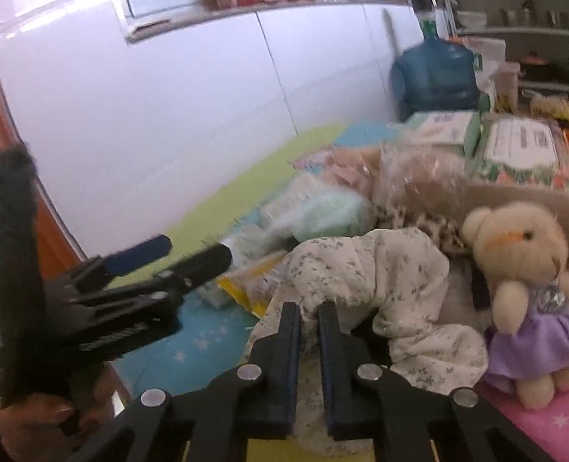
A string stretched from pixel (69, 173) to pixel (535, 133) would measure 484 mm.
When pixel (535, 133) and pixel (338, 89) are compared by camera distance, the farther is pixel (338, 89).
The image puts pixel (252, 402) at a depth of 71 mm.
